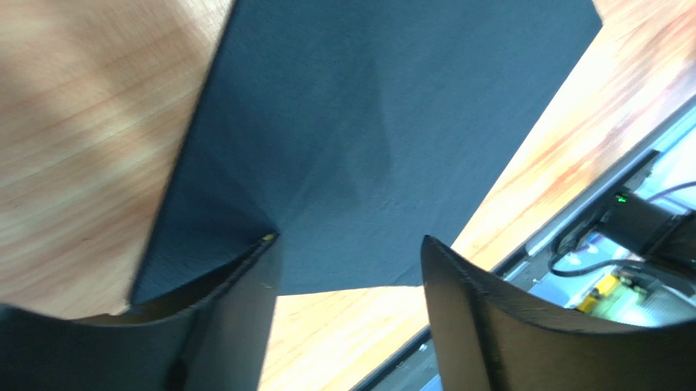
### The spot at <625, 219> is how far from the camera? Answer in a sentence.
The z-distance from the camera to the spot at <625, 219> is 422 millimeters.

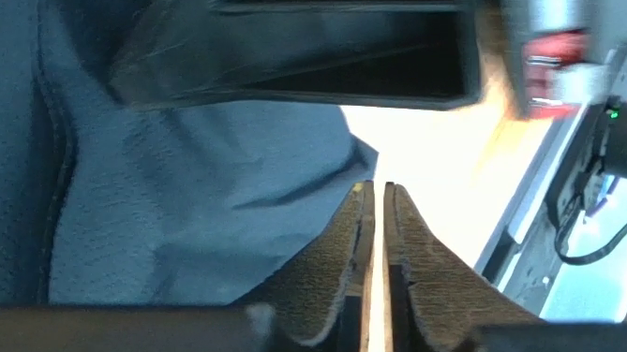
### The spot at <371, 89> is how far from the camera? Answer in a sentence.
The z-distance from the camera to the spot at <371, 89> is 125 millimeters.

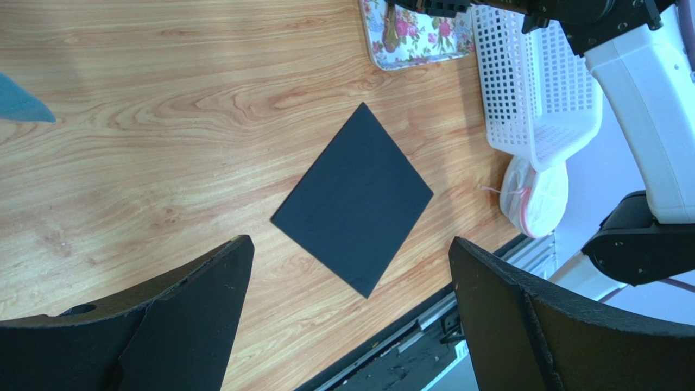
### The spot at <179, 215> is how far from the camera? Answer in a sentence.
The z-distance from the camera to the spot at <179, 215> is 359 millimeters.

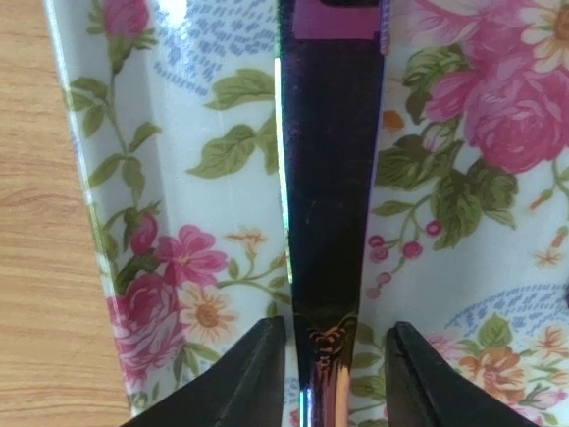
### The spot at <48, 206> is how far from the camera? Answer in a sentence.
The z-distance from the camera to the spot at <48, 206> is 144 millimeters.

